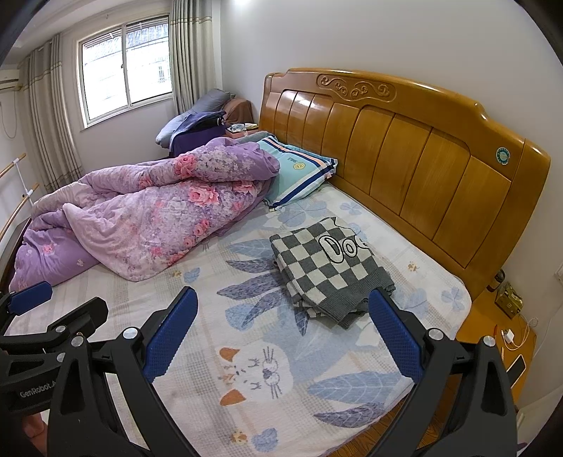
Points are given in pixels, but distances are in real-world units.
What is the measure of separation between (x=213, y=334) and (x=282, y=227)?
500 mm

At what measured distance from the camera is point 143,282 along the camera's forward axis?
2.115 ft

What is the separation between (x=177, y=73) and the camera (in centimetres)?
208.8

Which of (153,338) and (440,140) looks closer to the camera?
(153,338)

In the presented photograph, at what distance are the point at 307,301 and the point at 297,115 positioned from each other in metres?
1.10

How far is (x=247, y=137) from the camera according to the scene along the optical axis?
142.8 centimetres

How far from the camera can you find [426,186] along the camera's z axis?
2.156ft

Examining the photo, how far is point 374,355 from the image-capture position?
47.5 cm

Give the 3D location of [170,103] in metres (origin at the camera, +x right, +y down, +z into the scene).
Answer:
(-1.548, -1.756, 2.392)

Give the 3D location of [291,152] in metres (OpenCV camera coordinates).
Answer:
(0.058, -0.440, 1.197)

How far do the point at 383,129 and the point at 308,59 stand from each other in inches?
31.64

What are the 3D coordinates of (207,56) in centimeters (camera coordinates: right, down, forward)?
(-101.3, -238.3, 217.2)

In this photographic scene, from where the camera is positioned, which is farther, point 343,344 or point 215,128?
point 215,128

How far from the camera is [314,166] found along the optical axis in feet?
3.43

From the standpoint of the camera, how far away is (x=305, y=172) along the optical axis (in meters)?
1.03

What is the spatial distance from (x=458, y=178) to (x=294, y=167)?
0.76 m

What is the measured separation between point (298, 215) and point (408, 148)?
1.768 feet

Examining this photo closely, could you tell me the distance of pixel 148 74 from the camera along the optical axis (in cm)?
204.1

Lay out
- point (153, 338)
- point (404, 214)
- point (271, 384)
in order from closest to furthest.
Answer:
point (153, 338)
point (271, 384)
point (404, 214)

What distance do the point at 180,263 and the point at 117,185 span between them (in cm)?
71.3

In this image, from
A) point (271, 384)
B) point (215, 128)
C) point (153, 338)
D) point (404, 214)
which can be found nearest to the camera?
point (153, 338)

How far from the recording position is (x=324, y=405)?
38.6cm

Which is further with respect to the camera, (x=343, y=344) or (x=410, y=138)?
(x=410, y=138)
